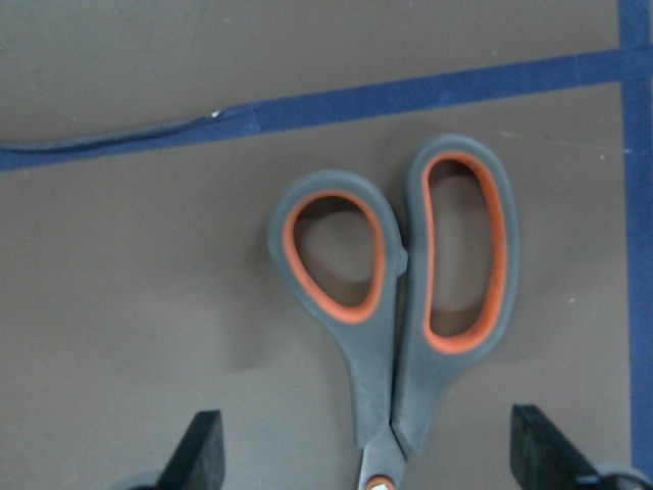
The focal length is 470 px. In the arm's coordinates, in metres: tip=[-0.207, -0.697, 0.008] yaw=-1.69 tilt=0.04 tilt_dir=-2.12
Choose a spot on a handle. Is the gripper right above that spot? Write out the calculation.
Handle: at (432, 359)
Where the gripper would land: (363, 417)
Offset right in the image ≈ 0.023 m
Offset up in the image ≈ 0.020 m
Image right, in the arm's axes = (cos(yaw), sin(yaw)) = (cos(-1.69), sin(-1.69)) = (-0.119, -0.993)
Image up, in the arm's axes = (-sin(yaw), cos(yaw)) = (0.993, -0.119)
Move = offset right · image right + offset up · image up = 0.023 · (-0.119, -0.993) + 0.020 · (0.993, -0.119) = (0.017, -0.025) m
Target = tip + move = (-0.207, -0.697) + (0.017, -0.025) = (-0.190, -0.722) m
Distance to move = √(0.017² + (-0.025)²) = 0.030 m
Lined up (within 0.02 m)? 0.030 ≥ 0.02, so no
